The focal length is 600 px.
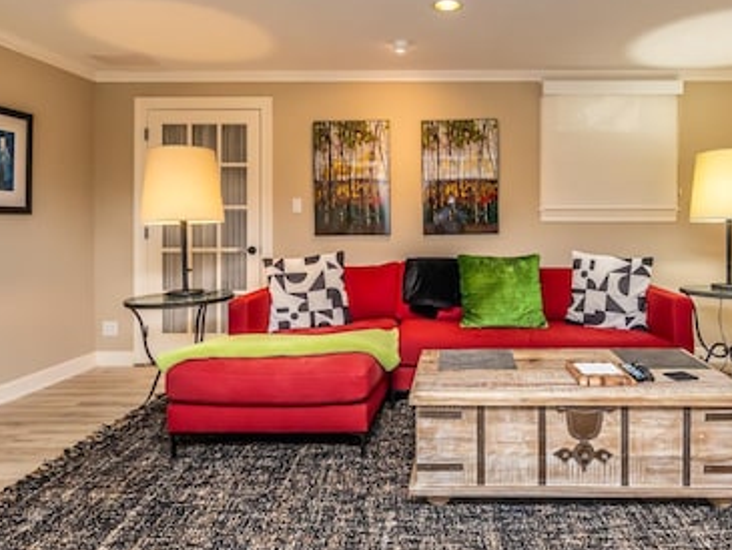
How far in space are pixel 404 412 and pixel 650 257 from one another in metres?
2.11

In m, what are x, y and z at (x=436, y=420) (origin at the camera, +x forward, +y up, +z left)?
(2.28, -0.55, -0.28)

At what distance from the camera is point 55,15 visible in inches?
138

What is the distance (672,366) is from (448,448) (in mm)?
1066

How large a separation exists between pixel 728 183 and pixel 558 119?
135cm

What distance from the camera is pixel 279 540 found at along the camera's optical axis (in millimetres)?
2139

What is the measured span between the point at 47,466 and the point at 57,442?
366 mm

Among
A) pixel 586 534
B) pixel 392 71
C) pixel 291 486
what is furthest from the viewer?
pixel 392 71

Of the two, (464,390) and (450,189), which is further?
(450,189)

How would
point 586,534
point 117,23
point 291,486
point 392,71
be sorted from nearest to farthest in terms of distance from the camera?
point 586,534 < point 291,486 < point 117,23 < point 392,71

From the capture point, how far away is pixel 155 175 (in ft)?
12.2

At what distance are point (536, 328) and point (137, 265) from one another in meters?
3.13

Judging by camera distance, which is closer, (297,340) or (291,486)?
(291,486)

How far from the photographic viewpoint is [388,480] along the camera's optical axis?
2.56 metres

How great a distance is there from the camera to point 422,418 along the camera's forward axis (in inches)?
90.5

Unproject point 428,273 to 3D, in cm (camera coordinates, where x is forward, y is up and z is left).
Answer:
(411, 1, -45)

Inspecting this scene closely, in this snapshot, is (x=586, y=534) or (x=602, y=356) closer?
(x=586, y=534)

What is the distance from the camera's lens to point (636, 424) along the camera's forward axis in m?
2.14

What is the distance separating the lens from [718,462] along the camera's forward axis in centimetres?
210

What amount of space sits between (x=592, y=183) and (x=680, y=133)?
0.79 m

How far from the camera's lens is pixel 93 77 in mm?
4807

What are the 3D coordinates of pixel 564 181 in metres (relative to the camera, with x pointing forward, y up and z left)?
(4.36, 0.72, -1.53)

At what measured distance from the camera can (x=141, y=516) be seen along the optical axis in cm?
238
